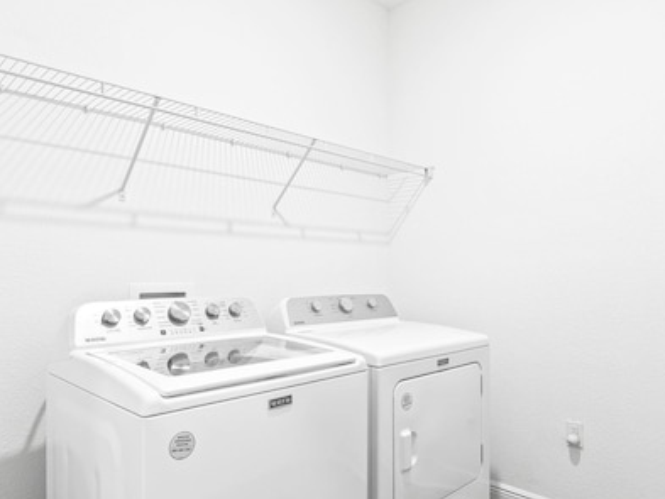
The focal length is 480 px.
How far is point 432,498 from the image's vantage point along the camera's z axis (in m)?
1.64

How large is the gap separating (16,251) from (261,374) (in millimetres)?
909

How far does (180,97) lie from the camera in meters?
1.94

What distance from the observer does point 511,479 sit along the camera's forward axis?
214cm

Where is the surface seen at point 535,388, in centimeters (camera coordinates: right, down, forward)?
(93, 63, 208)

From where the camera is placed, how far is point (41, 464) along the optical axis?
1.55 m

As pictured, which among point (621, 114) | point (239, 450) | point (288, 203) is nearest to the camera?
point (239, 450)

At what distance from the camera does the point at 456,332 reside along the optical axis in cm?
201

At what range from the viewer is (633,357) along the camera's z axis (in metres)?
1.80

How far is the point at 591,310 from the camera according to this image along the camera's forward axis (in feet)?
6.32

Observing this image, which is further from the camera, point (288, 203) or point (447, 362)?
point (288, 203)

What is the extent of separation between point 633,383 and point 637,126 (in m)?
1.02

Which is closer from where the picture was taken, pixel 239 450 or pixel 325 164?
pixel 239 450

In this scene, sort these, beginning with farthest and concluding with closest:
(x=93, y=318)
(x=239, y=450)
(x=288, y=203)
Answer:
(x=288, y=203) > (x=93, y=318) > (x=239, y=450)

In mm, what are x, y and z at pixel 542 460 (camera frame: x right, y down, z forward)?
(947, 955, 2042)

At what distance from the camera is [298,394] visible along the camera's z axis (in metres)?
1.25

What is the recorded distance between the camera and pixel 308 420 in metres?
1.27

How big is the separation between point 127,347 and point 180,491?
21.8 inches

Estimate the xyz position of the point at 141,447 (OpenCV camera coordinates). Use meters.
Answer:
(-0.39, 0.41, 0.99)

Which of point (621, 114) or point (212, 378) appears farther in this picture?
point (621, 114)

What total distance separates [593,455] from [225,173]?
1941mm

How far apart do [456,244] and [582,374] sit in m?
0.86

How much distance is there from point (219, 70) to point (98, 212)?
0.78 m
